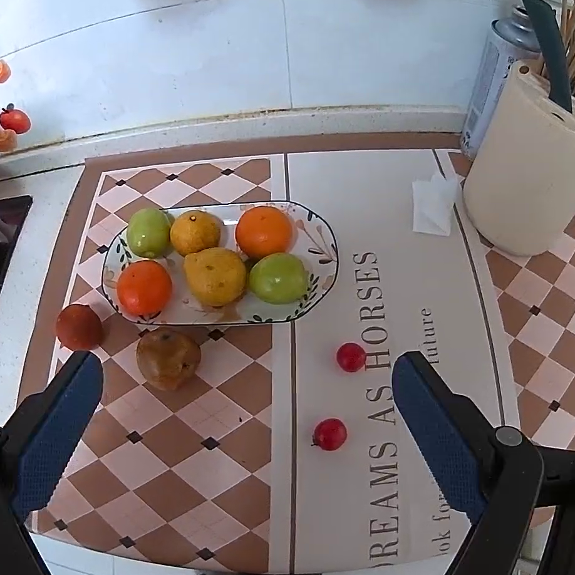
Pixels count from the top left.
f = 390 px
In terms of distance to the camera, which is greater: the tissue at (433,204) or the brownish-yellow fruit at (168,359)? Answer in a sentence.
Of the tissue at (433,204) and the brownish-yellow fruit at (168,359), the one sitting further away is the tissue.
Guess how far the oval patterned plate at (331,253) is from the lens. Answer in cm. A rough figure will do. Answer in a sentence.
The camera sees the oval patterned plate at (331,253) at a depth of 42 centimeters.
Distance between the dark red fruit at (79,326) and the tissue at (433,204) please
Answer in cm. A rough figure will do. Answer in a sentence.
The straight-line distance between the dark red fruit at (79,326) and the tissue at (433,204) is 45 centimeters.
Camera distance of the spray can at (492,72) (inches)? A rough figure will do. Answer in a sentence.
In camera coordinates, the spray can at (492,72) has a depth of 15 inches.
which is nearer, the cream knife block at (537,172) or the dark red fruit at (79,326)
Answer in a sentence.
Depth-wise, of the cream knife block at (537,172) and the dark red fruit at (79,326), the nearer is the cream knife block.
